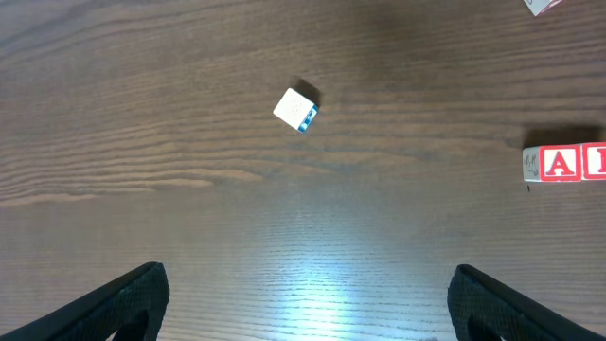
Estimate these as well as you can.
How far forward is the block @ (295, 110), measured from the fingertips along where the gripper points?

0.221 m

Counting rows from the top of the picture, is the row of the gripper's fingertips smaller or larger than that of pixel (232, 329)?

smaller

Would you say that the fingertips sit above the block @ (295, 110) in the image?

no

